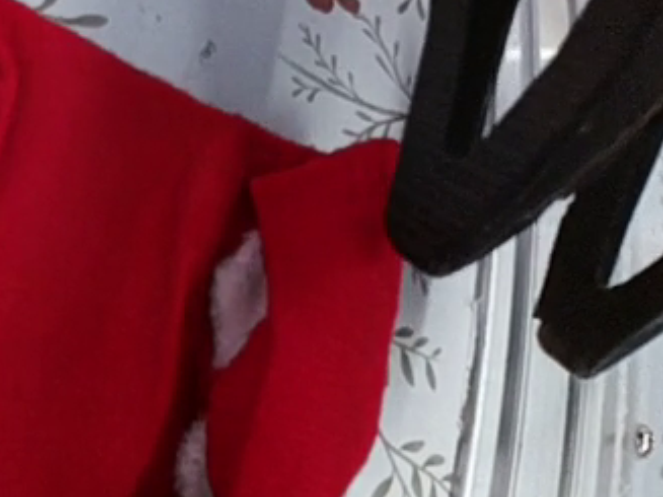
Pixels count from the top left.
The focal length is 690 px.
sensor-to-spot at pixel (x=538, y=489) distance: 16 cm
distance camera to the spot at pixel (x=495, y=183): 8 cm
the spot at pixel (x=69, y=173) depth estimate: 9 cm
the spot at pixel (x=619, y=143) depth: 8 cm
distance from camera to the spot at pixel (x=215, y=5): 12 cm
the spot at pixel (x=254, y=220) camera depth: 11 cm
